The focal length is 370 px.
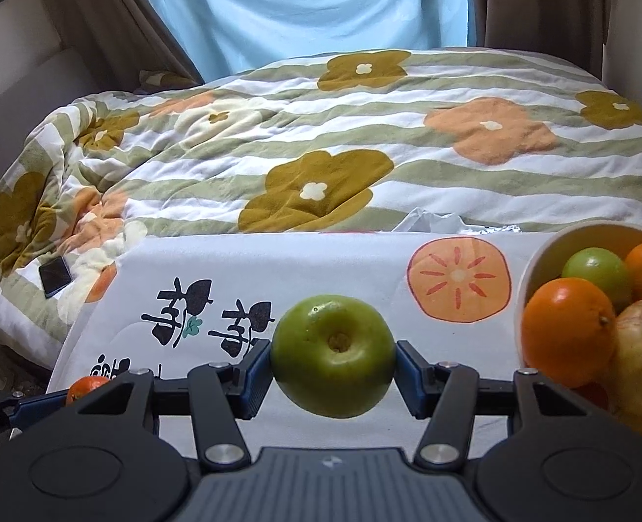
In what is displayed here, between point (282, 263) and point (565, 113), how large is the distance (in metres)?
0.813

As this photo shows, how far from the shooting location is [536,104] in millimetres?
725

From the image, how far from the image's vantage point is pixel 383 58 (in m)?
0.990

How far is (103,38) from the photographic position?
1.191 m

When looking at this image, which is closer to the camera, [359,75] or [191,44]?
[359,75]

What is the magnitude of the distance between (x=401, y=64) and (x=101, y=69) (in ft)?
4.385

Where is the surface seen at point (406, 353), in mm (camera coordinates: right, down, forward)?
(28, 31, 118)

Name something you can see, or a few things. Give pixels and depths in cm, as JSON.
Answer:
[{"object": "bowl", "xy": [530, 279], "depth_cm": 21.3}, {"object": "smaller green apple", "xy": [596, 271], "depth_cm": 18.4}]

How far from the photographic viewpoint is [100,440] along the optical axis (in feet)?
0.177

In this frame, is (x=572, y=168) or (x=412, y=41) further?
(x=412, y=41)

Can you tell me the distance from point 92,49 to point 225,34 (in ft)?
2.089

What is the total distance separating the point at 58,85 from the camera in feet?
3.550

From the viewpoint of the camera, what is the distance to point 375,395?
0.119 meters

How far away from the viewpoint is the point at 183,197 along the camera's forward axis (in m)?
0.784

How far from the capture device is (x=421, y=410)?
3.71 inches

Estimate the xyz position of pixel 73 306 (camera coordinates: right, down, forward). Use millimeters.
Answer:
(-493, 90, 602)

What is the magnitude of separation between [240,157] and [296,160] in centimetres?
15.4

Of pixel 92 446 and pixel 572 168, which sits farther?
pixel 572 168
